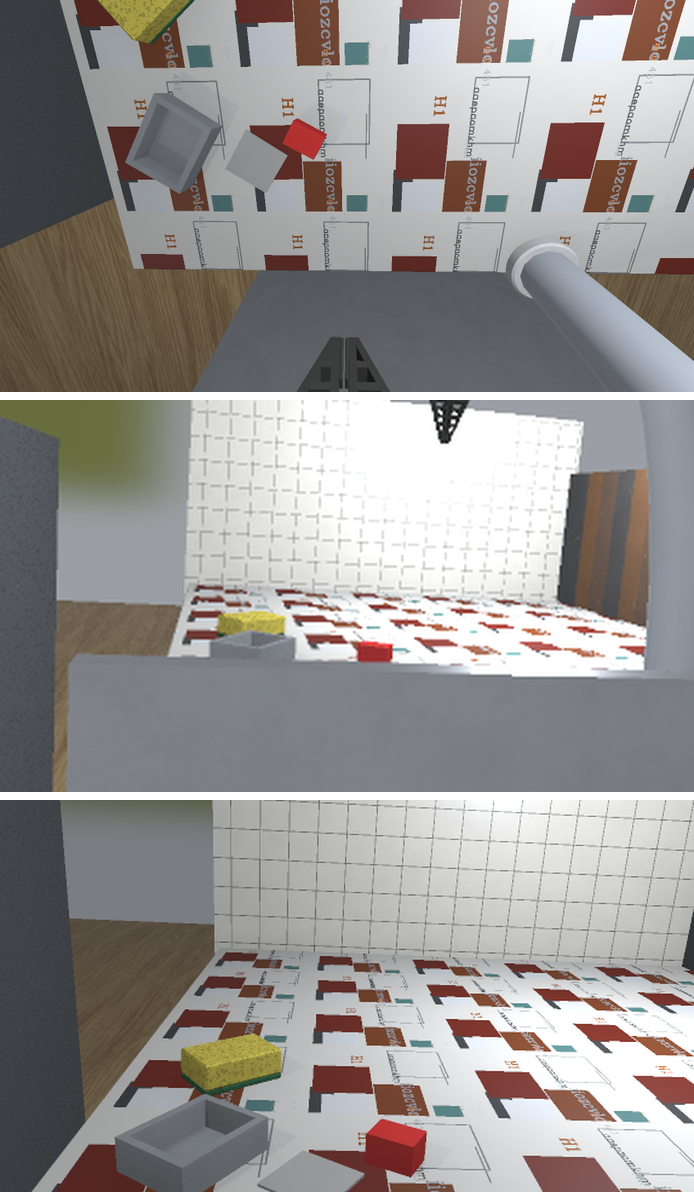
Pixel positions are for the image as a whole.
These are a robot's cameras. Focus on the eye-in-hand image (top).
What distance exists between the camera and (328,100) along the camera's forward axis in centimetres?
37.4

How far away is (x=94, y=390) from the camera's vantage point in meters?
1.447

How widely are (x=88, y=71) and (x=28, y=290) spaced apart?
1.449 meters

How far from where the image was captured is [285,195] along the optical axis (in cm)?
41.6

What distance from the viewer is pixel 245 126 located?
38.7 centimetres

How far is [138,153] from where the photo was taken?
0.376 meters

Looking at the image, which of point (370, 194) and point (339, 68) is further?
point (370, 194)

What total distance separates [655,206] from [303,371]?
0.693 m

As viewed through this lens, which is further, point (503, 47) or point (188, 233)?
point (188, 233)

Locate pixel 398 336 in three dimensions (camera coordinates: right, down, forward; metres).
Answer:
(0.130, 0.360, 0.785)

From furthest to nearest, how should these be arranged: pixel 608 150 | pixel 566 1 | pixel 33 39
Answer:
pixel 33 39, pixel 608 150, pixel 566 1

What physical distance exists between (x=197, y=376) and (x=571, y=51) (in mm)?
1707

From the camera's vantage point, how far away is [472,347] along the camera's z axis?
29.53 inches

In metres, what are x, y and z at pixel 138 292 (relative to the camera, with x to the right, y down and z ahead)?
(-0.847, 0.391, 1.252)

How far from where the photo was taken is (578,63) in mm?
351

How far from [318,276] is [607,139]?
854 millimetres

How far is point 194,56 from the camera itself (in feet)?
1.191
